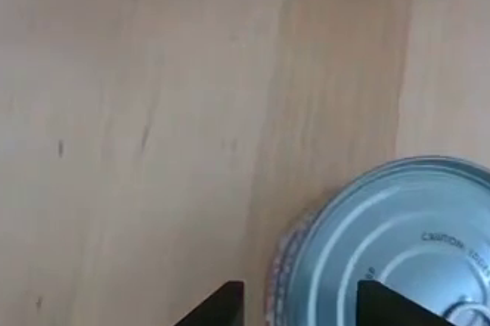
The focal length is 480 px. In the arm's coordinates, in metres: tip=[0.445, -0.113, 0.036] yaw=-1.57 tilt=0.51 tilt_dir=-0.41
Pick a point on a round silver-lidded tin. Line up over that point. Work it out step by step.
Round silver-lidded tin: pixel (431, 229)
Where the gripper would land: (265, 298)
Offset right in the image ≈ 0.046 m
Offset up in the image ≈ 0.019 m
Image right, in the arm's axes = (cos(yaw), sin(yaw)) = (cos(-1.57), sin(-1.57)) = (0.001, -1.000)
Image up, in the arm's axes = (-sin(yaw), cos(yaw)) = (1.000, 0.001)
Move = offset right × image right + offset up × image up = 0.046 × (0.001, -1.000) + 0.019 × (1.000, 0.001) = (0.019, -0.046) m
Goal = tip + move = (0.445, -0.113) + (0.019, -0.046) = (0.464, -0.159) m
Length of the move = √(0.019² + (-0.046)²) = 0.050 m
Lined up already (within 0.02 m)? 0.050 ≥ 0.02, so no
